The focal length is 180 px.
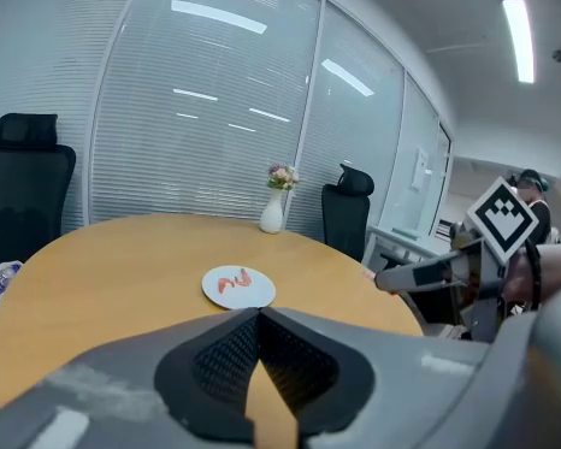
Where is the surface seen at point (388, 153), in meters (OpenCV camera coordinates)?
(0.951, -0.598, 1.431)

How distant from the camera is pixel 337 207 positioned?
105.6cm

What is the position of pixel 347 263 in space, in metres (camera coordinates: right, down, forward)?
(0.247, 0.142, 0.661)

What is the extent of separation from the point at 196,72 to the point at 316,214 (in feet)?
3.526

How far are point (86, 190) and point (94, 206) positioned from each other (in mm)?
89

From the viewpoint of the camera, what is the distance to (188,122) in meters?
0.708

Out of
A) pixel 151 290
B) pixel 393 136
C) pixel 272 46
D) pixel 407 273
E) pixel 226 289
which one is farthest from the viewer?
pixel 393 136

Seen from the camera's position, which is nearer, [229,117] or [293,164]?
[229,117]

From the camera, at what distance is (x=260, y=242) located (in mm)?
667

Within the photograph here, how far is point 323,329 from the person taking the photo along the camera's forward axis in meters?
0.079

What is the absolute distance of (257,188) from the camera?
982 millimetres

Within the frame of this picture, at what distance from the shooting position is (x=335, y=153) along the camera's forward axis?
3.750 feet

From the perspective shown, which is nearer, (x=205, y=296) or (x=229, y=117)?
(x=205, y=296)

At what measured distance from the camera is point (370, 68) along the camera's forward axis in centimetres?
108.6

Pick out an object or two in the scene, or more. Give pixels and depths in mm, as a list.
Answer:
- plate (238, 288): 362 mm

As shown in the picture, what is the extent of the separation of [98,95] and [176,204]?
25.85 inches

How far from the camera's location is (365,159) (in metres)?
1.303

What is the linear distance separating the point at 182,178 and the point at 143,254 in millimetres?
528
